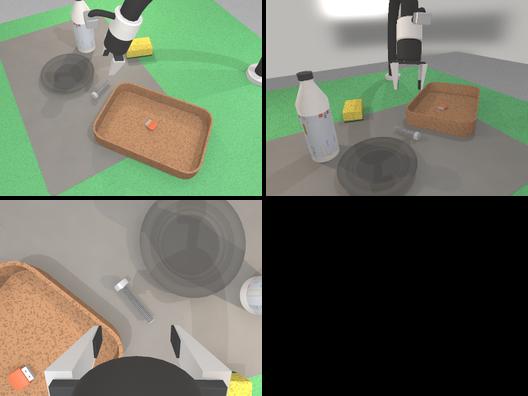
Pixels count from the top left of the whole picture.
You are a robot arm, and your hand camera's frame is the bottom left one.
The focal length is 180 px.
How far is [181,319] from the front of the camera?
0.984 feet

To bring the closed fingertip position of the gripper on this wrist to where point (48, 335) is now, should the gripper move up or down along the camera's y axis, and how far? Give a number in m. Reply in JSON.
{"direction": "down", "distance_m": 0.026}

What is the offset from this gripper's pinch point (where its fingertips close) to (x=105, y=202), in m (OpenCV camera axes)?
(-0.046, -0.184, 0.124)

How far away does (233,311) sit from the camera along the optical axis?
12.21 inches

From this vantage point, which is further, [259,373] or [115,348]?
[259,373]

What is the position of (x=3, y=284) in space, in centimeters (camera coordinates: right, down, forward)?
(-19.0, -2.0, 26.6)

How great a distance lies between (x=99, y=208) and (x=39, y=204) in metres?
0.091

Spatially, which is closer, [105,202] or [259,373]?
[105,202]

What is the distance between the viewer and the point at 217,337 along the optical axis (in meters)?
0.307

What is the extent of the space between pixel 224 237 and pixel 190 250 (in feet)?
0.202

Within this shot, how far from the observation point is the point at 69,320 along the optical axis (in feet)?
0.909

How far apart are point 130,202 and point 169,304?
179 millimetres

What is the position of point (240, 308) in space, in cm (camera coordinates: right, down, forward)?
(19.1, 1.9, 31.1)

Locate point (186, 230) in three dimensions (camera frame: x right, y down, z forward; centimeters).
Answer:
(9.2, -11.2, 29.5)

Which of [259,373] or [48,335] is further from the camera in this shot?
[259,373]

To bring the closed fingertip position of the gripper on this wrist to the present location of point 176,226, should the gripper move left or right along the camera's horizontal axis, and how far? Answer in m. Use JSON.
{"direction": "right", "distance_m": 0.071}

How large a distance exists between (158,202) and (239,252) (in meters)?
0.155

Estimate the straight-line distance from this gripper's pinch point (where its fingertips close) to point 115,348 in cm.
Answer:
13.7

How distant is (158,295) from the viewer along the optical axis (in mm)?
295

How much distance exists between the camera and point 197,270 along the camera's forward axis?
0.298m

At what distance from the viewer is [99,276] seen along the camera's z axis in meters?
0.284

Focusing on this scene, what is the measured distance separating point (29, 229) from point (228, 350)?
0.382 meters

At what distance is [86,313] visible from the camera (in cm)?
23.9

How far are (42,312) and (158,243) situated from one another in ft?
0.696

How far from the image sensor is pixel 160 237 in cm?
28.9
